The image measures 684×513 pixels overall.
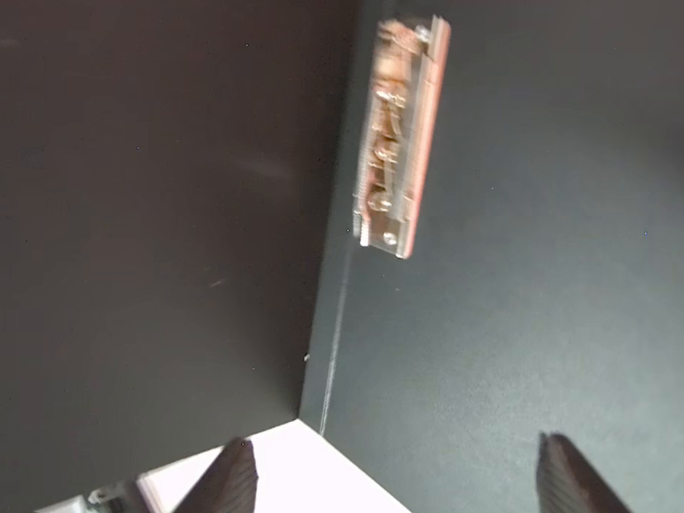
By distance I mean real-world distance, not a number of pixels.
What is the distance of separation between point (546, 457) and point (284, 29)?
180mm

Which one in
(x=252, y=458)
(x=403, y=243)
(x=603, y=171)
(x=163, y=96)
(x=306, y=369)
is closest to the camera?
(x=252, y=458)

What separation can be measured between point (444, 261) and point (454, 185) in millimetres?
30

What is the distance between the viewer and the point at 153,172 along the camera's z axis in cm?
19.0

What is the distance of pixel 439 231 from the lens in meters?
0.20

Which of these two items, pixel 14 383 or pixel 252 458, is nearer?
pixel 252 458

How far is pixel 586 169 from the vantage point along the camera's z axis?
15.7 cm

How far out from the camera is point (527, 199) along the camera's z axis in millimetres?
173

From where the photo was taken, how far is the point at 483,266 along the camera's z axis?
0.19 m

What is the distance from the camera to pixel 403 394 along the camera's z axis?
0.742 feet

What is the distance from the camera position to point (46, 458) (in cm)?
20.8

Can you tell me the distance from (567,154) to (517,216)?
2.8 cm

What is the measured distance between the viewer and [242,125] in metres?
0.21

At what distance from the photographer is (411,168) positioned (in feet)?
0.68

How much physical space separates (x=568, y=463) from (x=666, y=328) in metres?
0.09

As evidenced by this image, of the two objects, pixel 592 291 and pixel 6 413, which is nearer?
pixel 592 291

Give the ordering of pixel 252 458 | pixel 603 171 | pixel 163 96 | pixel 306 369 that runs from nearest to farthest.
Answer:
pixel 252 458
pixel 603 171
pixel 163 96
pixel 306 369

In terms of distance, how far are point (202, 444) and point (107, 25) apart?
180mm

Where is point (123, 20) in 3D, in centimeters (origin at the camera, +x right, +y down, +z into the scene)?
(-7.3, -7.5, 16.4)

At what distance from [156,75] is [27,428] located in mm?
129

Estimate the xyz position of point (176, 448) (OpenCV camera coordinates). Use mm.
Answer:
(-74, 80, 247)

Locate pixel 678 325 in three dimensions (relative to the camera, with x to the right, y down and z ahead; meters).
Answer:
(0.104, 0.020, 0.144)
